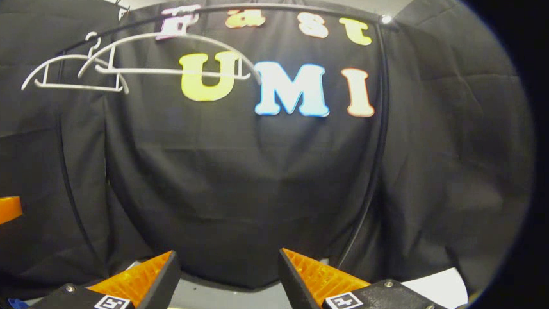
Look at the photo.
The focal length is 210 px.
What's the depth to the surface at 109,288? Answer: 63 millimeters
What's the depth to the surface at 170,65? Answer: 965 millimeters
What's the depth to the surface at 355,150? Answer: 1032 millimeters
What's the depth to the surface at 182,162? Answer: 941 millimeters
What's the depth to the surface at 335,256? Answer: 1242 millimeters
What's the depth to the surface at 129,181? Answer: 924 millimeters
